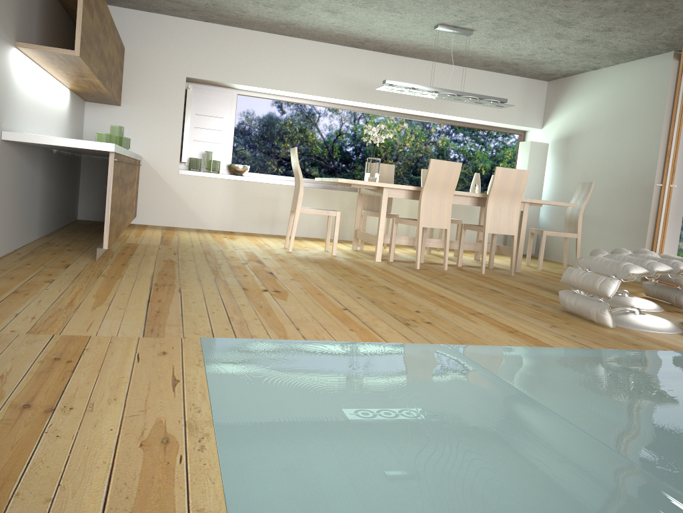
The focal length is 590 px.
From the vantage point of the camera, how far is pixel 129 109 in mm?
6859

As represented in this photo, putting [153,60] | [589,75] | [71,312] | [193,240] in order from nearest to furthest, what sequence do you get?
[71,312] → [193,240] → [153,60] → [589,75]

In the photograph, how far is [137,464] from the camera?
1.33 meters

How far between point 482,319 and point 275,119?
508 cm

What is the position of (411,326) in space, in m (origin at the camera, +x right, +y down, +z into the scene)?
(0.36, 0.45, 3.03)

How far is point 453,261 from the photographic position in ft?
21.2

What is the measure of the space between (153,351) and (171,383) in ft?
1.14

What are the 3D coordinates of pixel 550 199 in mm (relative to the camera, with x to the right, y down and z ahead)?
(2839, -533, 8027)

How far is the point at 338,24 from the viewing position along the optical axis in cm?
650

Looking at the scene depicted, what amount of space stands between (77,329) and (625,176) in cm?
622

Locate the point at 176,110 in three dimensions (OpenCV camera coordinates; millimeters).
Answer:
(-1955, -1516, 7002)

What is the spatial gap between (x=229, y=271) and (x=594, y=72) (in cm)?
556

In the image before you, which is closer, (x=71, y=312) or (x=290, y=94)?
(x=71, y=312)

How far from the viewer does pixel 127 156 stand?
5.03m

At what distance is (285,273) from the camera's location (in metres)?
4.36

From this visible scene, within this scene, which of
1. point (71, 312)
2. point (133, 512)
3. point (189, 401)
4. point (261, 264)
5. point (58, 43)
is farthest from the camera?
point (58, 43)

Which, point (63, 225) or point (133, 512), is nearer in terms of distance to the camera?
point (133, 512)

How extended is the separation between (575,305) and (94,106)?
560 centimetres

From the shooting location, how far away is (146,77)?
6.87m

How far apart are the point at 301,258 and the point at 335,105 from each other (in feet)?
10.5

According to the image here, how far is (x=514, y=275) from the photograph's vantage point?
5.75 m

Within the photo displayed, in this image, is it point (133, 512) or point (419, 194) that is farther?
point (419, 194)

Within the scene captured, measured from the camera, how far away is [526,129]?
8.50 meters
